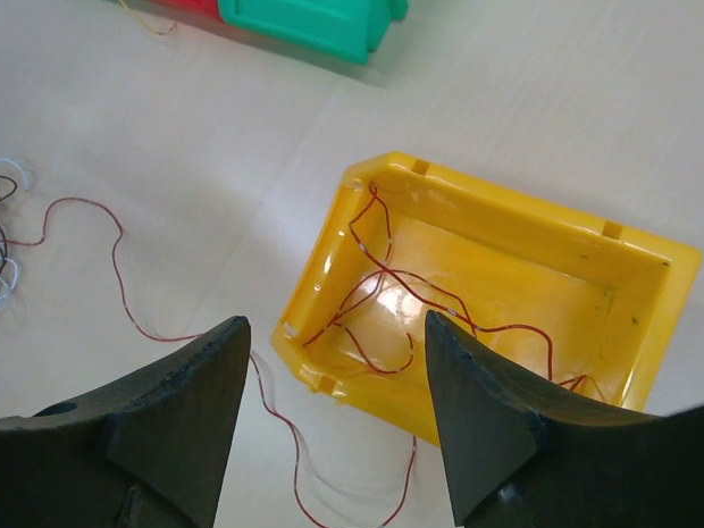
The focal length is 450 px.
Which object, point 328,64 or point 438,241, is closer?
point 438,241

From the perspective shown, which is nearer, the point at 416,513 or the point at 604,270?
the point at 604,270

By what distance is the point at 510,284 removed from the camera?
26.7 cm

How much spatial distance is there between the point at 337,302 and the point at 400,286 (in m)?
0.041

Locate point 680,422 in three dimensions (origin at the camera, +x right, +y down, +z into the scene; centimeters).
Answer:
(2.8, 1.4, 3.8)

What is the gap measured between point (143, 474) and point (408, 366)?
0.212m

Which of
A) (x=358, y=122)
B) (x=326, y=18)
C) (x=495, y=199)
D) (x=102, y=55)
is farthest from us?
(x=102, y=55)

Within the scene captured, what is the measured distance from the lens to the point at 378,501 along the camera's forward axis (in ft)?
0.865

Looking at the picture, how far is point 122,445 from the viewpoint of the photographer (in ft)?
0.219

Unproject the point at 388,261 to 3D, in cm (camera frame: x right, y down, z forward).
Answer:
(2.4, -0.1, 28.8)

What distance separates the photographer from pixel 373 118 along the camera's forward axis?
0.313 meters

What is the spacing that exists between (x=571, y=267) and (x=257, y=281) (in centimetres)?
19.8

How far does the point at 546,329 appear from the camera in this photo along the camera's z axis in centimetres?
25.7

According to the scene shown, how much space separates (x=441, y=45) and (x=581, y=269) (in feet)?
0.596

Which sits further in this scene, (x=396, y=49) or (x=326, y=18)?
(x=396, y=49)

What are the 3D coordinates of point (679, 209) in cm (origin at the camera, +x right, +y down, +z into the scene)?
(18.7, -3.1, 25.3)

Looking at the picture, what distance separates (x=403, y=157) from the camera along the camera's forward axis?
0.219m

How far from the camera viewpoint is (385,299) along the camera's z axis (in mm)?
284

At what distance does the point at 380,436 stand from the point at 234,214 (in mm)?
183

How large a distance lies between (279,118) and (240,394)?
248 mm

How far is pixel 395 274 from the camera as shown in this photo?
0.937 ft

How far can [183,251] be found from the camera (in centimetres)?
33.2

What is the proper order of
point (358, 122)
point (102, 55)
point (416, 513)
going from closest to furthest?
point (416, 513)
point (358, 122)
point (102, 55)
